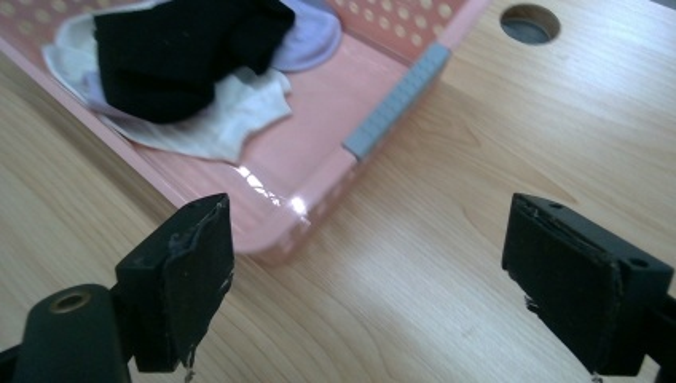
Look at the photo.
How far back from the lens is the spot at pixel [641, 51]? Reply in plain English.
Along the camera's viewing axis, the spot at pixel [641, 51] is 27.6 cm out.

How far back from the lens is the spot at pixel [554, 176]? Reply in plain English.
Along the camera's viewing axis, the spot at pixel [554, 176] is 23.6 cm out.

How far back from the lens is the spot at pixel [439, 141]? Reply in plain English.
Along the camera's viewing axis, the spot at pixel [439, 141] is 25.1 cm out.

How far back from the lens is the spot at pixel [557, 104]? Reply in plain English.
Along the camera's viewing axis, the spot at pixel [557, 104] is 25.9 cm out.

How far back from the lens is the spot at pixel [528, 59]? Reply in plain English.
Along the camera's viewing axis, the spot at pixel [528, 59] is 27.7 cm out.

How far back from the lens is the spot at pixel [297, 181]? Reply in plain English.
Along the camera's viewing axis, the spot at pixel [297, 181] is 24.1 cm out.

